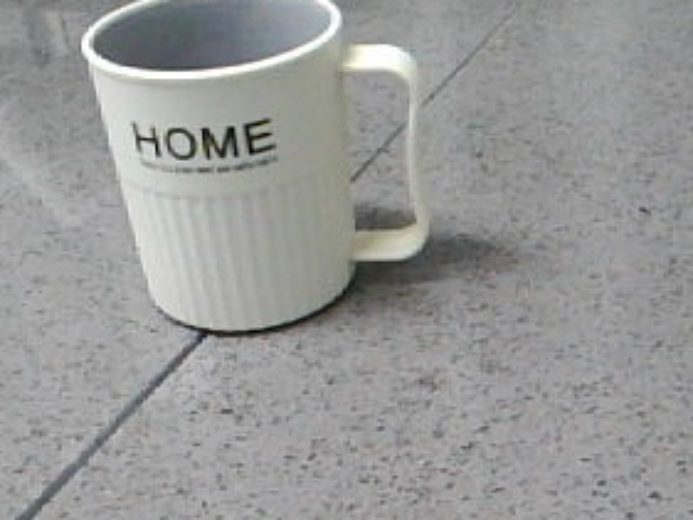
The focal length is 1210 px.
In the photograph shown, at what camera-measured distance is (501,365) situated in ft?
1.28

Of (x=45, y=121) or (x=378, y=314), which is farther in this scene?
(x=45, y=121)

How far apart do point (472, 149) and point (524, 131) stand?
1.12 inches

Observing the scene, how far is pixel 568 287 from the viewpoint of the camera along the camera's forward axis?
42.5 cm

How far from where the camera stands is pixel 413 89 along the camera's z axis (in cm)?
39.5

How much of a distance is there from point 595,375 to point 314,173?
111 millimetres

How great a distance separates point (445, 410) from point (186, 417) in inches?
3.20

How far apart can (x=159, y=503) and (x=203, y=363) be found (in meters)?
0.07

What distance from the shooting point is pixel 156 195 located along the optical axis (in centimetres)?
39.2

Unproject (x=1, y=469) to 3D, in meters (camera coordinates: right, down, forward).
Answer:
(-0.104, 0.063, 0.369)

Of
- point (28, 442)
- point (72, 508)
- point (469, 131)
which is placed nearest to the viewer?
point (72, 508)

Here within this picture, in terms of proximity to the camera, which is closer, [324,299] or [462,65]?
[324,299]

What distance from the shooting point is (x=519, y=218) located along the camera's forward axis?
0.47 metres

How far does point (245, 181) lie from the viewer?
1.256ft

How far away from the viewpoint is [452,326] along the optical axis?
0.41 m

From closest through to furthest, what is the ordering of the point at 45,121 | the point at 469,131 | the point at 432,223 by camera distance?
the point at 432,223 < the point at 469,131 < the point at 45,121

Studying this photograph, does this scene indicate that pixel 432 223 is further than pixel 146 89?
Yes

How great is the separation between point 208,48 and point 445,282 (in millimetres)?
116

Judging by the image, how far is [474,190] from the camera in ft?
1.62

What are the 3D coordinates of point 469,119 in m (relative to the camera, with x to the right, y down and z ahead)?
(0.056, -0.064, 0.553)

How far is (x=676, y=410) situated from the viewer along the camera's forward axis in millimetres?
362

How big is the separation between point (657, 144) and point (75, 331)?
25.3 cm

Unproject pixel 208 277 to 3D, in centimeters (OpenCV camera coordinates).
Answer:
(-4.5, 0.6, 40.4)
